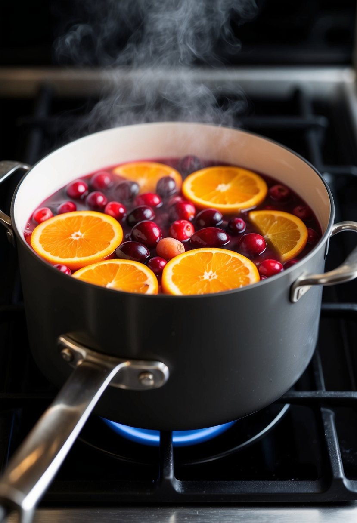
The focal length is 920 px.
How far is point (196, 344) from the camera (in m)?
0.633
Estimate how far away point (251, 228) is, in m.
0.809
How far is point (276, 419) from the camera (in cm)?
75.4
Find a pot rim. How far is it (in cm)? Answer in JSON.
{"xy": [185, 296], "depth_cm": 61.1}
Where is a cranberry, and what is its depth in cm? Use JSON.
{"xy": [210, 237], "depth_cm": 76.8}
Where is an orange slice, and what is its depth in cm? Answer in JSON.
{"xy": [207, 272], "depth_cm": 71.4}
